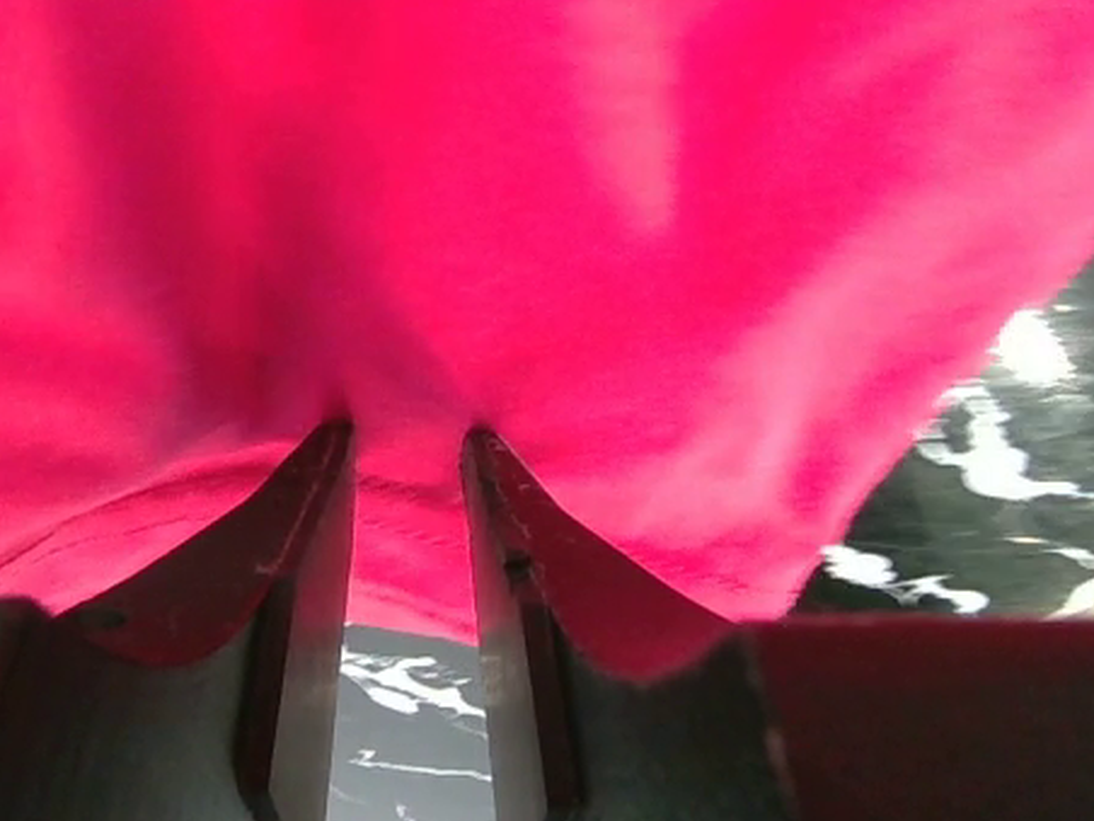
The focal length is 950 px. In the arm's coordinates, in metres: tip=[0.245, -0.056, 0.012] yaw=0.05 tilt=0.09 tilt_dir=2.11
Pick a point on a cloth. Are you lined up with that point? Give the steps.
Cloth: at (637, 105)
Where the gripper would land: (410, 440)
Gap right in the image: about 0.026 m
Gap up in the image: about 0.061 m
Image right, in the arm's axes = (cos(yaw), sin(yaw)) = (cos(0.05), sin(0.05)) = (0.999, 0.050)
Image up, in the arm's axes = (-sin(yaw), cos(yaw)) = (-0.050, 0.999)
Move = gap right * image right + gap up * image up = 0.026 * (0.999, 0.050) + 0.061 * (-0.050, 0.999) = (0.023, 0.062) m
Goal = tip + move = (0.245, -0.056) + (0.023, 0.062) = (0.268, 0.006) m
Distance to move = sqrt(0.023^2 + 0.062^2) = 0.066 m
Lined up (within 0.02 m)? 0.066 >= 0.02, so no
